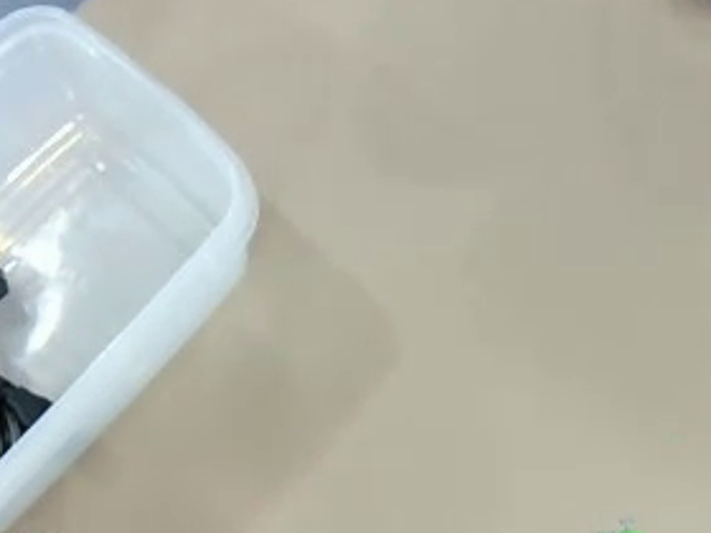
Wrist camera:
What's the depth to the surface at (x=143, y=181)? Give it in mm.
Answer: 592
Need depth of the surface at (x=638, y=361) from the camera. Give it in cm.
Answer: 55
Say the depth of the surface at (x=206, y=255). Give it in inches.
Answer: 18
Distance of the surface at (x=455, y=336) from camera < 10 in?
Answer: No.
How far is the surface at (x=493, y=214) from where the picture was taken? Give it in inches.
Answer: 23
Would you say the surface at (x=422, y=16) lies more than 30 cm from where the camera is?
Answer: Yes.
